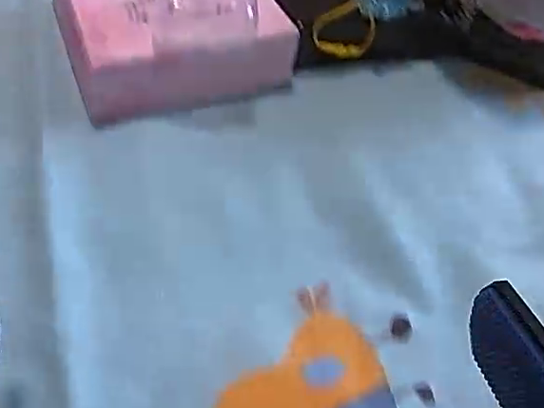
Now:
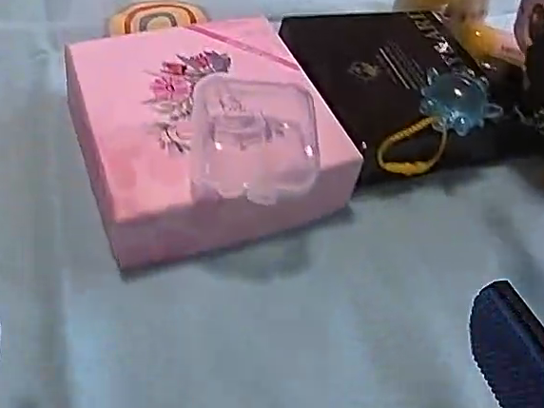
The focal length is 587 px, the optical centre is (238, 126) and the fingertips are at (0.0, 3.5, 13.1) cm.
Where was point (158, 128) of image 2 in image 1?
[127, 6]
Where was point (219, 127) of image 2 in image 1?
[177, 3]
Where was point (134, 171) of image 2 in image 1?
[106, 34]
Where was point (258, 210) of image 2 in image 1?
[210, 64]
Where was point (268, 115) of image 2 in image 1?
out of view
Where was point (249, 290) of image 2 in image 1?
[202, 136]
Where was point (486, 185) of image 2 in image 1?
[414, 74]
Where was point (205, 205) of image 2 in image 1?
[165, 59]
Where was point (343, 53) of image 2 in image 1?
out of view
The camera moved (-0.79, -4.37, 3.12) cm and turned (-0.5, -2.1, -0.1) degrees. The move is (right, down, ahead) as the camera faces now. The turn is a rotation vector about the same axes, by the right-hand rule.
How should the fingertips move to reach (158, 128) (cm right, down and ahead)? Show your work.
Same point in image 1: (127, 6)
Lens distortion: small
With the camera's turn undone = (127, 6) rotated by (0.5, 2.1, 0.1) degrees = (149, 1)
Parallax in y = 1 - 128 = -127 px
Pixels from centre = 1 - 126 = -125 px
Depth = (focal length * move down - pixels from centre * move ahead) / parallax = (587 * (-4.37) - (-125) * 3.12) / (-127) = (-2565.19 - (-390)) / (-127) = -2175.19 / (-127) = 17.1 cm
Right of the camera = (x - centre x) * depth / focal length = (158 - 238) * 17.1 / 587 = -2.3 cm
Down from the camera = (y - centre y) * depth / focal length = (128 - 126) * 17.1 / 587 = 0.1 cm
From the fingertips = (right, down, depth) - fingertips = (-2.3, 0.1, 17.1) - (0.0, 3.5, 13.1) = (-2.3, -3.4, 4.0) cm
Between the fingers? no
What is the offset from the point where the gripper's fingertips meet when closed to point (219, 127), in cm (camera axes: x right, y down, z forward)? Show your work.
Same point in image 1: (177, 3)
Lens distortion: small
With the camera's turn undone = (177, 3) rotated by (0.5, 2.1, 0.1) degrees = (199, -2)
Parallax in y = -2 - 127 = -129 px
Pixels from centre = -2 - 126 = -128 px
Depth = (focal length * move down - pixels from centre * move ahead) / parallax = (587 * (-4.37) - (-128) * 3.12) / (-129) = (-2565.19 - (-399.36)) / (-129) = -2165.83 / (-129) = 16.8 cm
Right of the camera = (x - centre x) * depth / focal length = (219 - 238) * 16.8 / 587 = -0.5 cm
Down from the camera = (y - centre y) * depth / focal length = (127 - 126) * 16.8 / 587 = 0.0 cm
From the fingertips = (right, down, depth) - fingertips = (-0.5, 0.0, 16.8) - (0.0, 3.5, 13.1) = (-0.5, -3.5, 3.7) cm
Between the fingers? no
